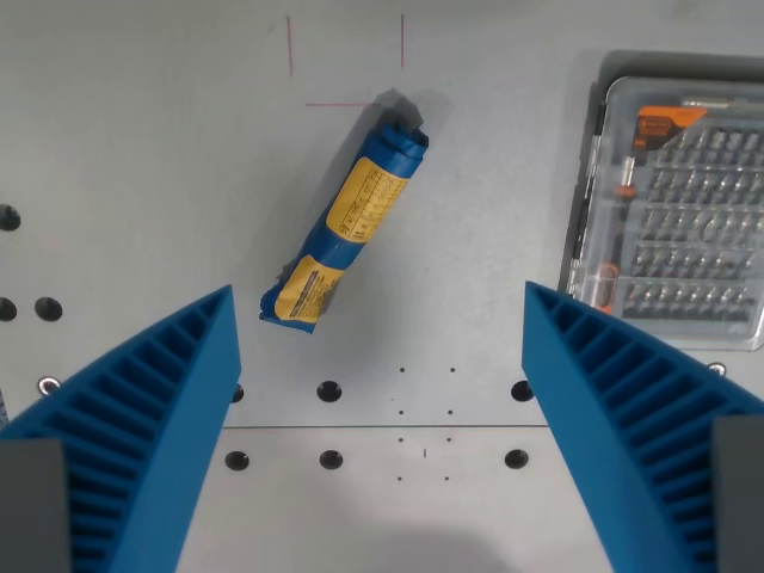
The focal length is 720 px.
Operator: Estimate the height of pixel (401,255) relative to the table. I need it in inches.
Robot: 0.0
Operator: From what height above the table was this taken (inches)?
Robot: 17.3
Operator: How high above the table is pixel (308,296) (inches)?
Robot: 1.3
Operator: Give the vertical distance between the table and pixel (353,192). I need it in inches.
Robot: 1.2
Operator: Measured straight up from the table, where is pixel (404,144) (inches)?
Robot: 1.4
